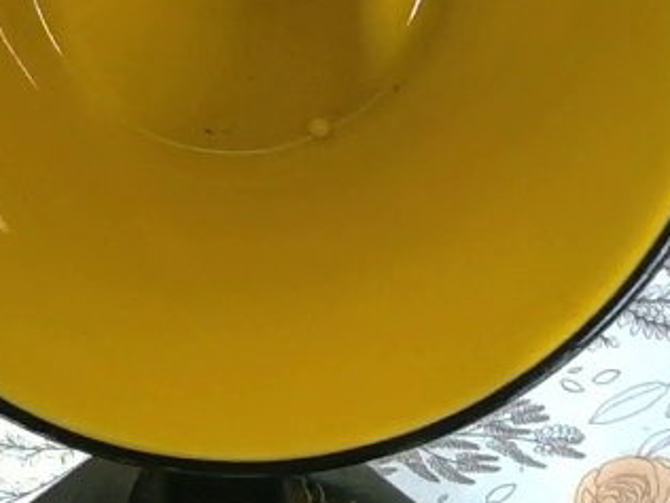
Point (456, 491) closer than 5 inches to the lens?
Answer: no
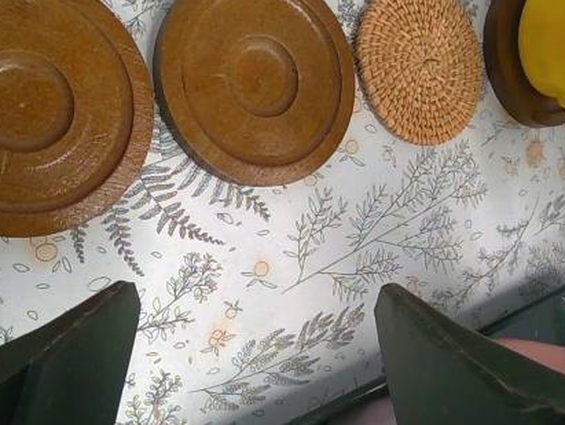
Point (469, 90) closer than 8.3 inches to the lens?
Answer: no
